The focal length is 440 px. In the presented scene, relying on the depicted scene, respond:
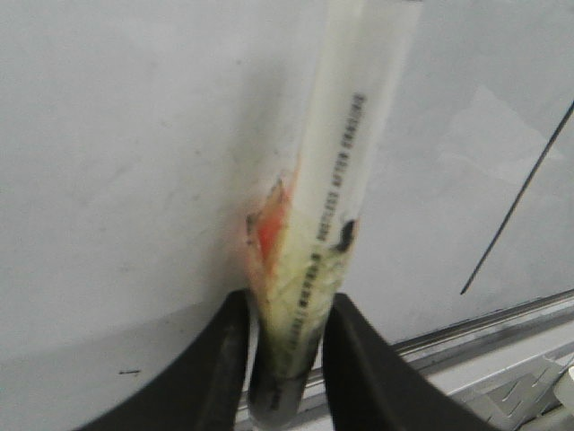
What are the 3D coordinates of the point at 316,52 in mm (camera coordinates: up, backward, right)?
(30, -92, 6)

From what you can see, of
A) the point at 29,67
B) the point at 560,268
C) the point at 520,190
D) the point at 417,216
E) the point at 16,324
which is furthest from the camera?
the point at 560,268

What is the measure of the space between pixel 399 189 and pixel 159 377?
8.5 cm

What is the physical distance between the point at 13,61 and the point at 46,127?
0.038ft

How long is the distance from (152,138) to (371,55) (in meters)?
0.044

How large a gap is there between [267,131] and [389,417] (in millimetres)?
60

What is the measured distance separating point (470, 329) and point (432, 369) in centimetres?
4.7

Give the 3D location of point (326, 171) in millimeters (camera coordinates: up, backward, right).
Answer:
(5, -79, 7)

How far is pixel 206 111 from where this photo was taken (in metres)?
0.088

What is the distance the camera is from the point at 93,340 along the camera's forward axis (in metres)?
0.106

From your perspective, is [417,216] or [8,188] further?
[417,216]

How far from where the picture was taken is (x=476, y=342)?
0.715ft

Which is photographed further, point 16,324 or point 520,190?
point 520,190

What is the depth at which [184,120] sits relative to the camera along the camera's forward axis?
0.087 m

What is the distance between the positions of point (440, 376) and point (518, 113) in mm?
164

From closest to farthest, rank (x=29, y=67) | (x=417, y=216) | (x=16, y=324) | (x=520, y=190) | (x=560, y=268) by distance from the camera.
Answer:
(x=29, y=67)
(x=16, y=324)
(x=417, y=216)
(x=520, y=190)
(x=560, y=268)

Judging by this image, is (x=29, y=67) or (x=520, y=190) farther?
(x=520, y=190)

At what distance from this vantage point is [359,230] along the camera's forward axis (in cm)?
13.2

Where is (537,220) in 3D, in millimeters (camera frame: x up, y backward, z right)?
(-9, -185, 104)

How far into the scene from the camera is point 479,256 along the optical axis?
0.178 meters

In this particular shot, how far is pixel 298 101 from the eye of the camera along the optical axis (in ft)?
0.317

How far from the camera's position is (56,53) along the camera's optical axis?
0.233ft

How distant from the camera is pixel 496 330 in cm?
22.3
